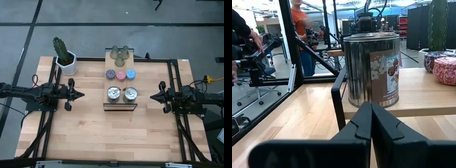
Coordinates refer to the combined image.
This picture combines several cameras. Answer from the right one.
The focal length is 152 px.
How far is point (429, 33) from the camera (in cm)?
61.1
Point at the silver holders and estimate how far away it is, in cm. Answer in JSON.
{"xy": [371, 69], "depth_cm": 17.6}
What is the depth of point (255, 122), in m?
0.456
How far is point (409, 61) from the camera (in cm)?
417.8
